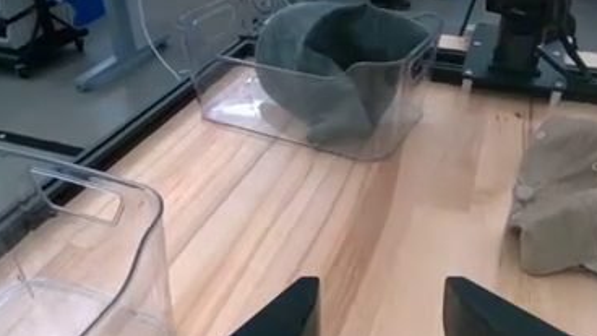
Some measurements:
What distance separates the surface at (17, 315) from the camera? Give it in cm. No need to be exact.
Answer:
I'd estimate 37 cm.
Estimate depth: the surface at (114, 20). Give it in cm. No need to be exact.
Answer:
About 295 cm from the camera.
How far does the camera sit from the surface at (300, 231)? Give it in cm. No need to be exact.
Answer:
Looks like 44 cm.
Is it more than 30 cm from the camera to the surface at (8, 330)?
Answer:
Yes
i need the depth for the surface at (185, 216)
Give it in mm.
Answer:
Close to 459 mm.
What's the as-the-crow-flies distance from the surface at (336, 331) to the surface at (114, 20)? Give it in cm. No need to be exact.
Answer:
293 cm
